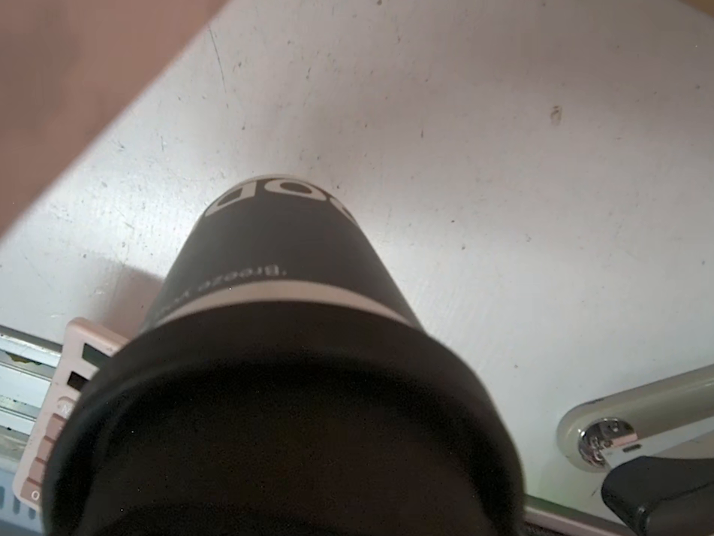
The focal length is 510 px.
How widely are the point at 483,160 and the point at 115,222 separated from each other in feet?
0.613

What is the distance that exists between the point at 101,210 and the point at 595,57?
243 mm

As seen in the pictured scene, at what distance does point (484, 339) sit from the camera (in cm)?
28.0

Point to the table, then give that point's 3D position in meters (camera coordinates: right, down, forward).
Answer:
(477, 65), at (0.052, -0.085, 0.235)

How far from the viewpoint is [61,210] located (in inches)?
9.61

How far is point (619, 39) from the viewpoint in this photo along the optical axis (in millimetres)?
235

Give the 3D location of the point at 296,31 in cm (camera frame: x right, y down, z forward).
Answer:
(-2.9, -10.1, 22.4)

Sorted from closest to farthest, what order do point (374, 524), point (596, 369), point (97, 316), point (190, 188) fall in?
point (374, 524), point (190, 188), point (97, 316), point (596, 369)

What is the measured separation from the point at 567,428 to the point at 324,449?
26.1 cm

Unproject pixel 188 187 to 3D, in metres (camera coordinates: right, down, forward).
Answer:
(-0.087, -0.038, 0.244)

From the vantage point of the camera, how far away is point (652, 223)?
0.264 meters

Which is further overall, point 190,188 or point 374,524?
point 190,188

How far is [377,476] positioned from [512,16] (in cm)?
21.6

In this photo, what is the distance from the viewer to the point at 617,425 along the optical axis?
0.290 metres

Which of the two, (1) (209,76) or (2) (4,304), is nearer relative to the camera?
(1) (209,76)

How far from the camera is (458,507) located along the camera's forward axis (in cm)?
7.3

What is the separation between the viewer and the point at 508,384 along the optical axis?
0.950ft

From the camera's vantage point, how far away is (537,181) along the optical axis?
25.4 cm
